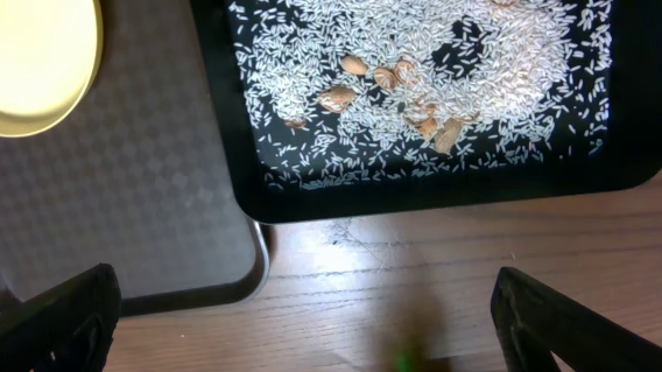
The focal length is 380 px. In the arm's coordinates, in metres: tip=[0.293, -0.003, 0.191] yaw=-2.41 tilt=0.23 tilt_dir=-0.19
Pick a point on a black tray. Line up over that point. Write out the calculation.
Black tray: pixel (628, 160)
Where the gripper would land: (338, 142)
Error right in the picture ≈ 0.193 m
Error up in the picture ≈ -0.004 m
Picture right, in the arm's axes = (cos(yaw), sin(yaw)) = (cos(-2.41), sin(-2.41)) = (-0.744, -0.668)
Picture up, in the arm's axes = (-sin(yaw), cos(yaw)) = (0.668, -0.744)
Move = error right × picture right + error up × picture up = 0.193 × (-0.744, -0.668) + (-0.004) × (0.668, -0.744) = (-0.146, -0.126) m
Goal = tip + move = (0.293, -0.003) + (-0.146, -0.126) = (0.147, -0.129) m
Distance to move = √((-0.146)² + (-0.126)²) = 0.193 m
Lined up to begin with (within 0.02 m)? 0.193 ≥ 0.02, so no
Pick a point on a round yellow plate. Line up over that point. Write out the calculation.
Round yellow plate: pixel (15, 5)
Where the gripper would land: (338, 142)
Error right in the picture ≈ -0.257 m
Error up in the picture ≈ 0.103 m
Picture right, in the arm's axes = (cos(yaw), sin(yaw)) = (cos(-2.41), sin(-2.41)) = (-0.744, -0.668)
Picture up, in the arm's axes = (-sin(yaw), cos(yaw)) = (0.668, -0.744)
Move = error right × picture right + error up × picture up = -0.257 × (-0.744, -0.668) + 0.103 × (0.668, -0.744) = (0.260, 0.095) m
Goal = tip + move = (0.293, -0.003) + (0.260, 0.095) = (0.553, 0.092) m
Distance to move = √(0.260² + 0.095²) = 0.277 m
Lined up to begin with (within 0.02 m)? 0.277 ≥ 0.02, so no
